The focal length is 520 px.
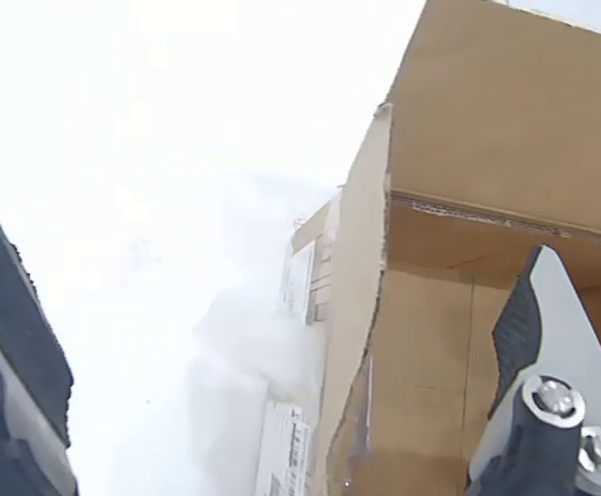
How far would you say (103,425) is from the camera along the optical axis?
0.40 meters

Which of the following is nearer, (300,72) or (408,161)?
(408,161)

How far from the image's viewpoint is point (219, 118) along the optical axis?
18.54 inches

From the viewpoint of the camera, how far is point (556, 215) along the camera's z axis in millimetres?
342

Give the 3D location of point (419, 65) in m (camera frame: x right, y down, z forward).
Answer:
(0.061, -0.094, 0.264)

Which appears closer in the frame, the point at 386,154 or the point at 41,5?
the point at 386,154

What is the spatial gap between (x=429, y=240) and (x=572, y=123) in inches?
5.47

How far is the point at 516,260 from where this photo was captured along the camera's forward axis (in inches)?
17.13

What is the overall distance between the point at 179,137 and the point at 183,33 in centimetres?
10.6

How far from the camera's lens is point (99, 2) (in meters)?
0.46

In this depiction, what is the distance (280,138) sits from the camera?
1.586ft

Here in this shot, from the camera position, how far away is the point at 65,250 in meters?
0.42

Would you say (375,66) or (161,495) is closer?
(161,495)

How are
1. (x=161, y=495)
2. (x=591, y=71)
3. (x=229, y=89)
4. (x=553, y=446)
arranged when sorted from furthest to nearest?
1. (x=229, y=89)
2. (x=161, y=495)
3. (x=591, y=71)
4. (x=553, y=446)

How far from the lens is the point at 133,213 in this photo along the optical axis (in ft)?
1.43

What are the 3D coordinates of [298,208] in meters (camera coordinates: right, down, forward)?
(-0.002, -0.037, 0.478)

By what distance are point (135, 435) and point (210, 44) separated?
1.175ft

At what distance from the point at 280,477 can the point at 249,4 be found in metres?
0.43

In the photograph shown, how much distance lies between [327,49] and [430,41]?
0.907 feet

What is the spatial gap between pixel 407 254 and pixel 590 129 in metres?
0.18

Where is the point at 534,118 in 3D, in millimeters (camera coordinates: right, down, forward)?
(130, -72, 289)

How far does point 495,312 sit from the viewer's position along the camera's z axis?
1.650 feet

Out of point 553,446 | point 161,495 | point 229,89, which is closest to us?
point 553,446
